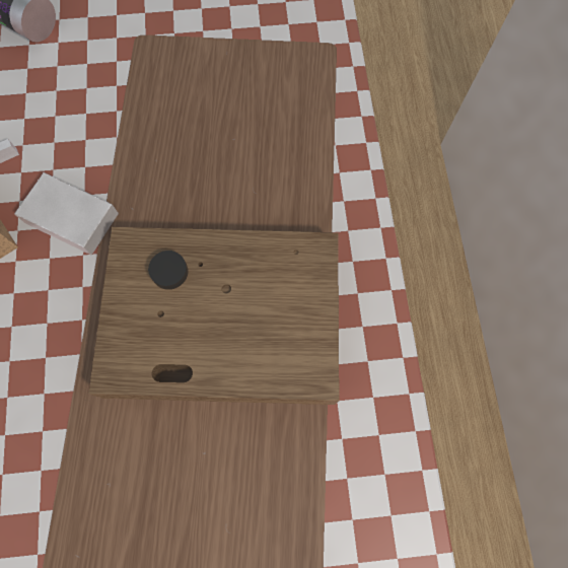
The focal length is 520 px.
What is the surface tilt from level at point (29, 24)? roughly 90°
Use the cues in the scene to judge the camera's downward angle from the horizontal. roughly 72°
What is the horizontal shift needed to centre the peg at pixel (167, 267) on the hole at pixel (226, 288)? roughly 5.0 centimeters
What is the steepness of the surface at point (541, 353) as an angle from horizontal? roughly 90°
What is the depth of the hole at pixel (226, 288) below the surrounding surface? roughly 0.4 centimeters
